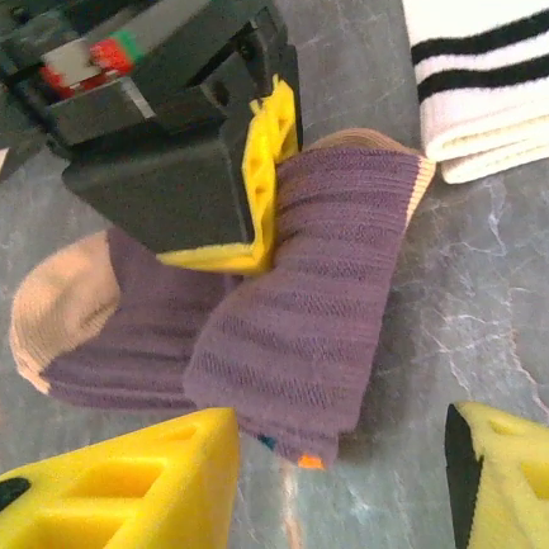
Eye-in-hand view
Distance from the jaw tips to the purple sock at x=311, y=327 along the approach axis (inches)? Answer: 1.9 inches
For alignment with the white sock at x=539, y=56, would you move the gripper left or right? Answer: Right
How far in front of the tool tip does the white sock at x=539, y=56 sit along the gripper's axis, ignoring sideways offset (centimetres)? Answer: 10.7 centimetres
